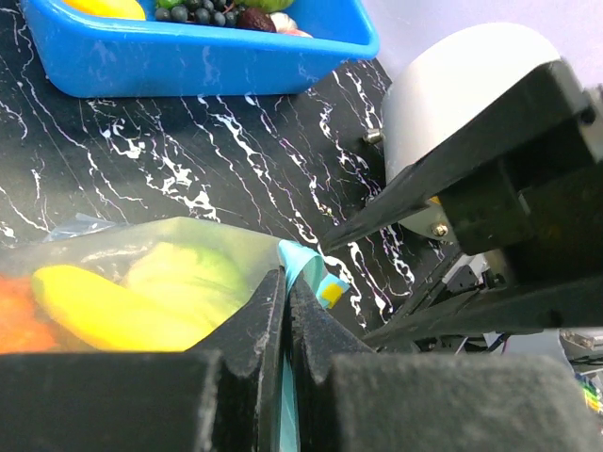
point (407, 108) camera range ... 51.2 centimeters
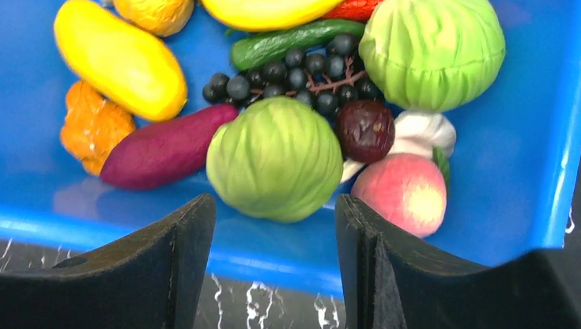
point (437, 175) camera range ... 25.6 centimeters
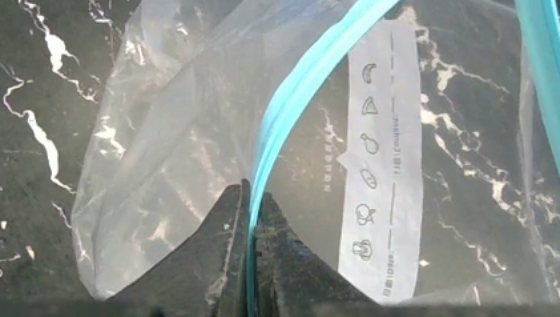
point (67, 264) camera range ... 33.7 centimeters
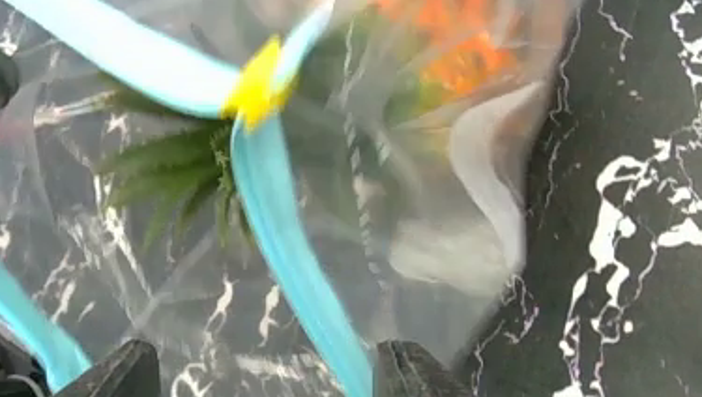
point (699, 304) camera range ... 33.9 centimeters
